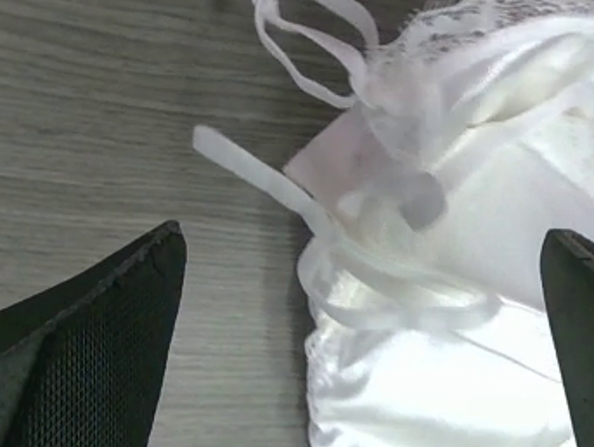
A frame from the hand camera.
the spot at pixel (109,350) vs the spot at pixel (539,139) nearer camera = spot at pixel (109,350)
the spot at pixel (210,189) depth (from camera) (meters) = 0.220
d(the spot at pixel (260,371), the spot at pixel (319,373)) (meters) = 0.034
